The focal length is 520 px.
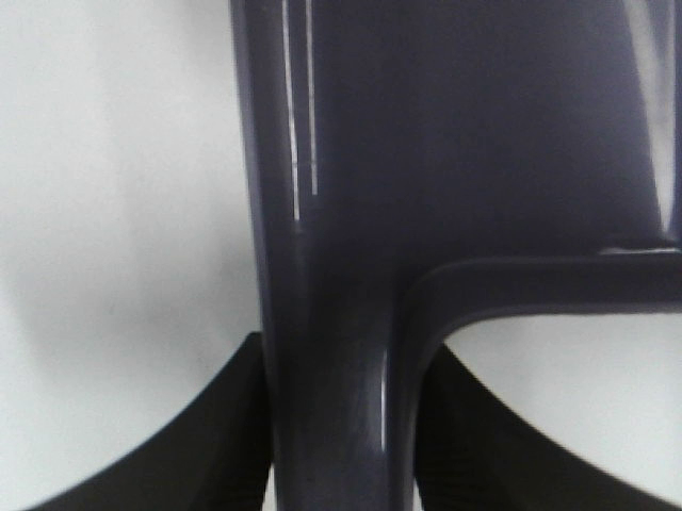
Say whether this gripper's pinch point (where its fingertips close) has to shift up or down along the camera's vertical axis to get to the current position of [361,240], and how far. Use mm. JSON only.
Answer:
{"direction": "up", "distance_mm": 30}

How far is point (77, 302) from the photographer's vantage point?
12.6cm

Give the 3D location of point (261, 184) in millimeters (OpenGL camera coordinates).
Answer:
(-15, 9, -104)

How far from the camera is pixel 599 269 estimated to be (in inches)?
4.24

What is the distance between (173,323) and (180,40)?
0.064m

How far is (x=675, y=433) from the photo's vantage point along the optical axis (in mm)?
131

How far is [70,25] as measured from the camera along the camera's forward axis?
105mm

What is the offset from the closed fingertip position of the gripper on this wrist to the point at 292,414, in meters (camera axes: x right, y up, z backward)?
(-0.010, -0.009, 0.002)

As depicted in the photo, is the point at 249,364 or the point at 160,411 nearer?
the point at 249,364

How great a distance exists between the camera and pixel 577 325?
122mm

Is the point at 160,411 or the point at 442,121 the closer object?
the point at 442,121

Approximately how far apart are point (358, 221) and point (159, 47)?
53 millimetres

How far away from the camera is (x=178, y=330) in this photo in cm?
12.8

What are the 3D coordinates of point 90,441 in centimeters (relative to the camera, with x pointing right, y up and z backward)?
(-6.6, -5.5, -14.0)

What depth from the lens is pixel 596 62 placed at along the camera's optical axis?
0.311 ft

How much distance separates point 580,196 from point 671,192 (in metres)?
0.018

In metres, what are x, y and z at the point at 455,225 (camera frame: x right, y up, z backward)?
(0.023, 0.001, -0.104)

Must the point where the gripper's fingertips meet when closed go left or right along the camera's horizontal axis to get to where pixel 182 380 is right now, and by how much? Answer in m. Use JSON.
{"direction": "left", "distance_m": 0.039}

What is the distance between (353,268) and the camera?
0.108 m

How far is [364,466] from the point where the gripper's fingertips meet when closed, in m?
0.024

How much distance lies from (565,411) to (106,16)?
0.445 feet

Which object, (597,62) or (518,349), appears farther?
(518,349)

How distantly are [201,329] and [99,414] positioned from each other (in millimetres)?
38

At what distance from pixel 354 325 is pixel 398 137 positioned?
4.0cm

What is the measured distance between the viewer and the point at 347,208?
103mm
